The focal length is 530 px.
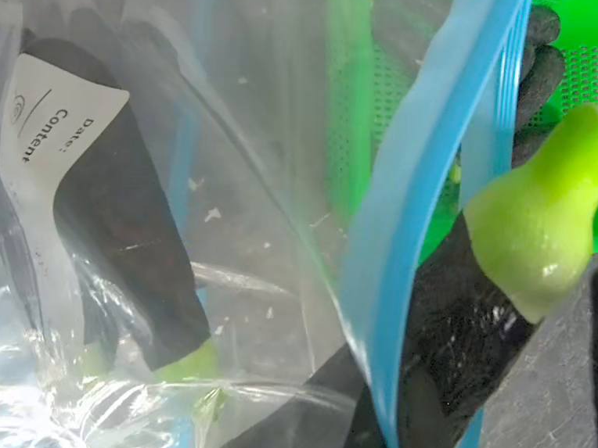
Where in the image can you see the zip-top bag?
(266, 31)

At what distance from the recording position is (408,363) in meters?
0.10

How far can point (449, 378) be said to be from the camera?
0.334 ft

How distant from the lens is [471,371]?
102mm

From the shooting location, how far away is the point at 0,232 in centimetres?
32.7

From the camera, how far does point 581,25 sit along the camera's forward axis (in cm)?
51.5

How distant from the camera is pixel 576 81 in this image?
21.24 inches

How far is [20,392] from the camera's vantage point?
0.34 meters
